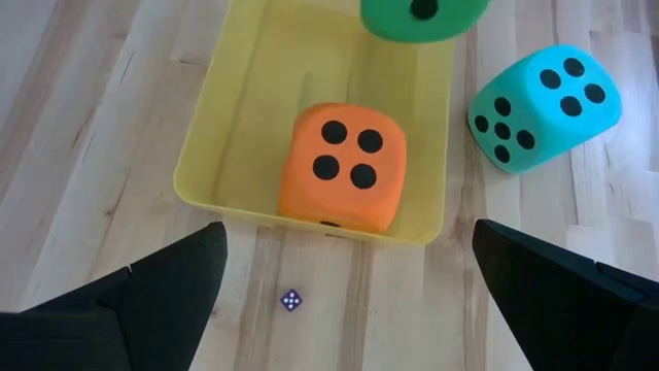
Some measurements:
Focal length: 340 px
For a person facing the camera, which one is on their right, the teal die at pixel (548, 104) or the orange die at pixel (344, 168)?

the orange die

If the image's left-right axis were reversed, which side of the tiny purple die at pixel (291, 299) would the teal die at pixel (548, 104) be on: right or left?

left

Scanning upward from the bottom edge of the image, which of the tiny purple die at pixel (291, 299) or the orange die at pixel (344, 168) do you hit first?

the tiny purple die

